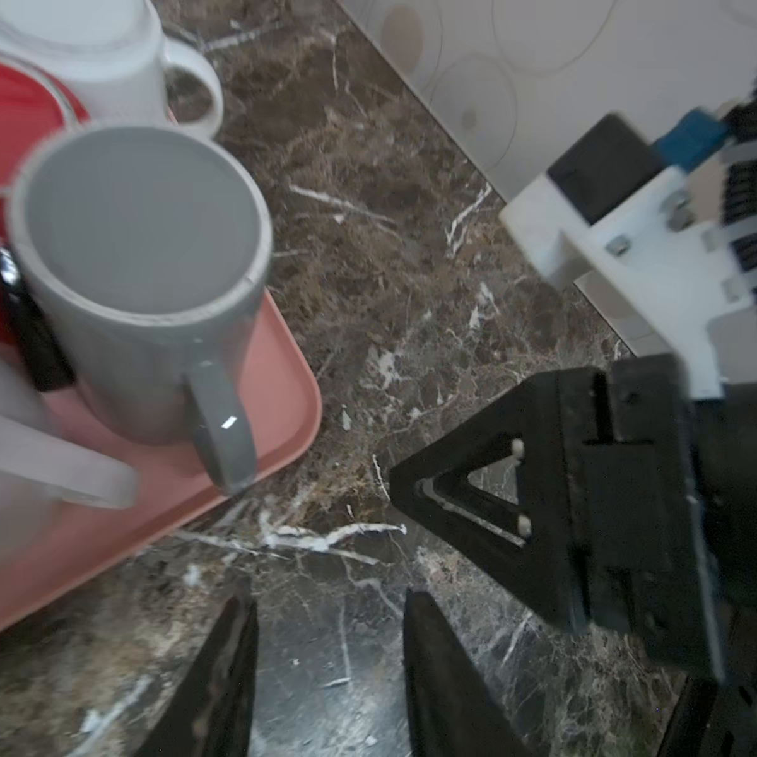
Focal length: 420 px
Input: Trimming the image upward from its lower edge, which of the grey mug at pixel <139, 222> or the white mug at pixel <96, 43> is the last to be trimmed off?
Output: The white mug
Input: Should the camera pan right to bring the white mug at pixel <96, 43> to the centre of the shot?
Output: No
